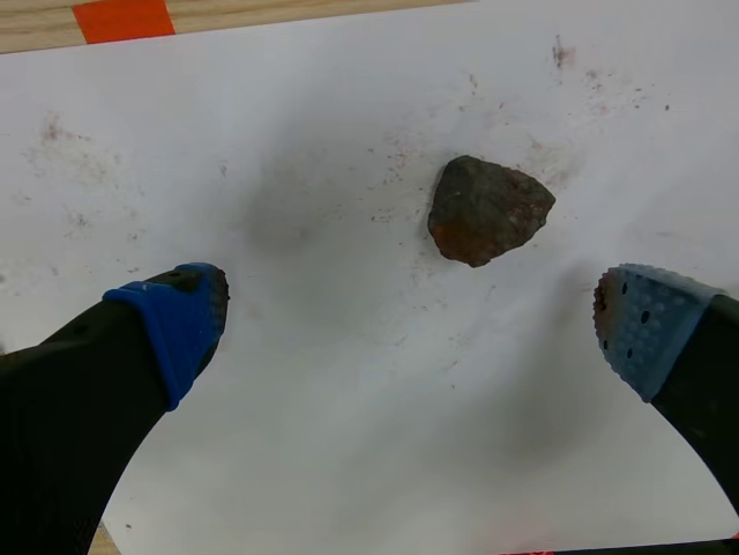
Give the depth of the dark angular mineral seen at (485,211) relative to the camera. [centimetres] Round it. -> 10 cm
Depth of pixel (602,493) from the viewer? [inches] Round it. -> 7 in
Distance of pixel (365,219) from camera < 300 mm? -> yes
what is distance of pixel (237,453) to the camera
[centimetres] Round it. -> 16 cm
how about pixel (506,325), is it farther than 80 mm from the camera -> yes
